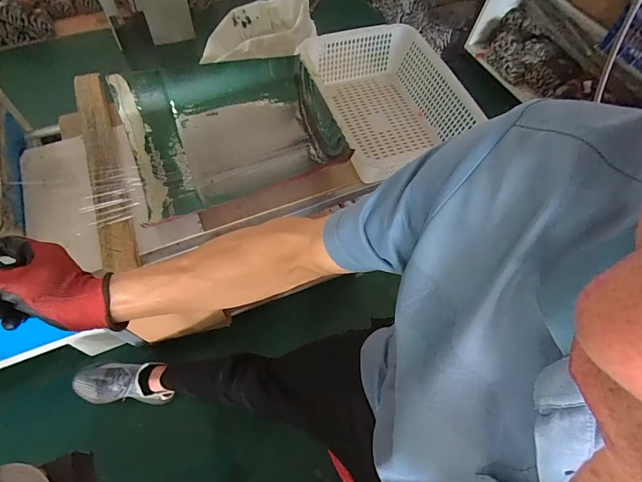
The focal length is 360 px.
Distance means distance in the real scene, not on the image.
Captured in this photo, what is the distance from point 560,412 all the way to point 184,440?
3.410 feet

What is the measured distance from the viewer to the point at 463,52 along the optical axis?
1.532 metres

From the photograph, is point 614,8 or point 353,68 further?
point 614,8

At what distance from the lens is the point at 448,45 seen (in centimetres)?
152.9

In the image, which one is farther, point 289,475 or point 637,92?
point 637,92

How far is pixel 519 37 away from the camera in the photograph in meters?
1.391

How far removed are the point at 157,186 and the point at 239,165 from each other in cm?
16.9

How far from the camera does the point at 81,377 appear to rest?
90.2cm

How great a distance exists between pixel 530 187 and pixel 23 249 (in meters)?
0.479

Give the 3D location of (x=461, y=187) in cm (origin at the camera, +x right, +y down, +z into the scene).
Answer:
(9.3, -3.6, 24.2)

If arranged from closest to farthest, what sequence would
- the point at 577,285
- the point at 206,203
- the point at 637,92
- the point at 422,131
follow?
the point at 577,285
the point at 206,203
the point at 422,131
the point at 637,92

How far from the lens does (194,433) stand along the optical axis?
39.10 inches

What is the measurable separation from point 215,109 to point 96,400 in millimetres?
782

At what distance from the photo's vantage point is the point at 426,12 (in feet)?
4.791

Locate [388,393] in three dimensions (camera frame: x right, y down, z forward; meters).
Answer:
(0.083, 0.187, 0.454)

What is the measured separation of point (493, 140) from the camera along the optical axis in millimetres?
234

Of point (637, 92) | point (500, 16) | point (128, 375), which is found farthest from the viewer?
point (500, 16)

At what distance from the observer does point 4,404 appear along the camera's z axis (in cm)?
84.1

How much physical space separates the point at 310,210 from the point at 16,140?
2.082 ft

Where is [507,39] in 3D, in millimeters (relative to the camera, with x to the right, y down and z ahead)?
(714, -776, 1404)

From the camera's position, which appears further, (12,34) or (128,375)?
(12,34)

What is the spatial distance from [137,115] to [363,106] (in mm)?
490

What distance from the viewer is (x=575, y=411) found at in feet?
0.615
